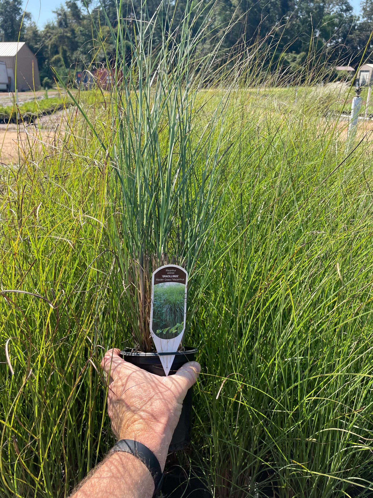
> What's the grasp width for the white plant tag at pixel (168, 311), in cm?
5.6 cm.
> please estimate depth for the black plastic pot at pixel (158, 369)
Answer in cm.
92.3 cm.
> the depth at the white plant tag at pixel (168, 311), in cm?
91.8 cm.
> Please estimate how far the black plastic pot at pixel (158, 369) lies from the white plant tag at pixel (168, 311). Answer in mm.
93 mm.
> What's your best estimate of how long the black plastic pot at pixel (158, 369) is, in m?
0.149 m.
